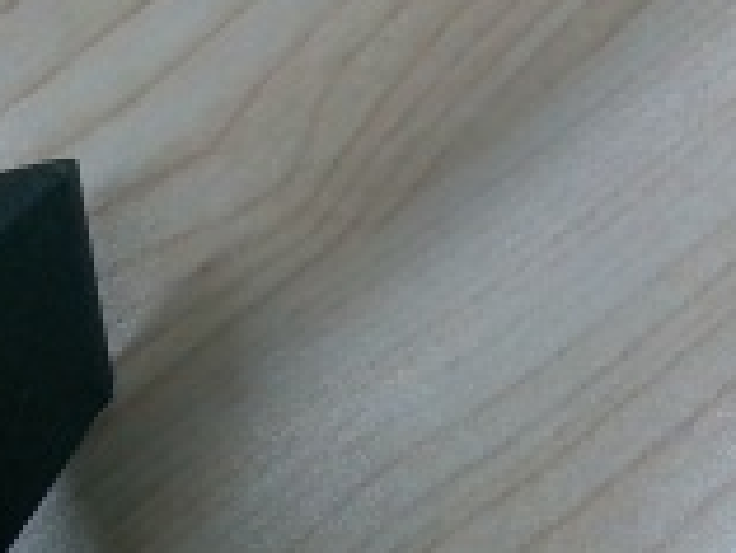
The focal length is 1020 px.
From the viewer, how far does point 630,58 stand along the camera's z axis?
10.6 cm

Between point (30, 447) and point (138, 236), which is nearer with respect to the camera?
point (30, 447)

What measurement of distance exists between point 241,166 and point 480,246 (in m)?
0.026

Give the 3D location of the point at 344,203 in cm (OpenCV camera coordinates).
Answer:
(-0.2, -0.7, 10.4)

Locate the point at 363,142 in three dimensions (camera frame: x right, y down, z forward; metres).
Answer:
(0.000, -0.014, 0.106)

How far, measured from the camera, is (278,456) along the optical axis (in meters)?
0.097

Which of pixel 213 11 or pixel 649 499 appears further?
pixel 213 11

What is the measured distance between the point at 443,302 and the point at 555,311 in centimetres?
1.1

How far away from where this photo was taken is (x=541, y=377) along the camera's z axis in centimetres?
9.6

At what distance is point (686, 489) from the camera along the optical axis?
0.296ft

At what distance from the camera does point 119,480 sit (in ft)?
0.322

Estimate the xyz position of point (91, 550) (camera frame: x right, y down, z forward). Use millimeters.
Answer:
(-24, 24, 96)

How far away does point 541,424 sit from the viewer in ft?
0.309

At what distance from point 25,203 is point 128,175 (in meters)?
0.033

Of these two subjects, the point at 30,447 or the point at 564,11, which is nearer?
the point at 30,447

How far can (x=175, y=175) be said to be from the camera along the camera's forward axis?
108 mm

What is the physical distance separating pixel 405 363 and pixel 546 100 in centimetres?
3.2

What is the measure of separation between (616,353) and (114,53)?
6.3 cm

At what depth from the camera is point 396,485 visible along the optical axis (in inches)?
3.71

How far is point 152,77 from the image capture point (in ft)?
0.369
